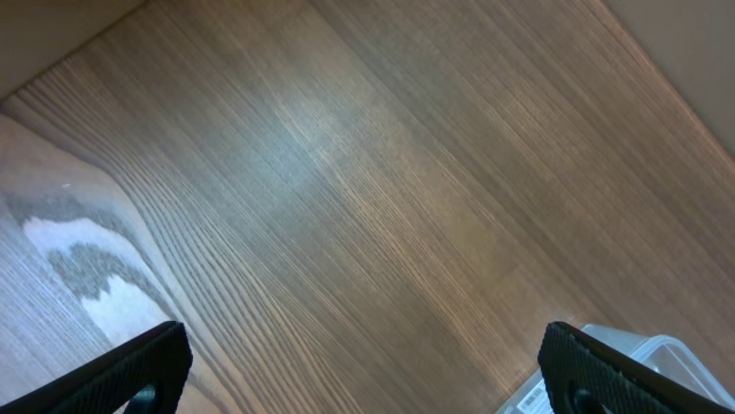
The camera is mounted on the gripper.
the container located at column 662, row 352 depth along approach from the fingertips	157 mm
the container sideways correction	right 249 mm
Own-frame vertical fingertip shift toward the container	down
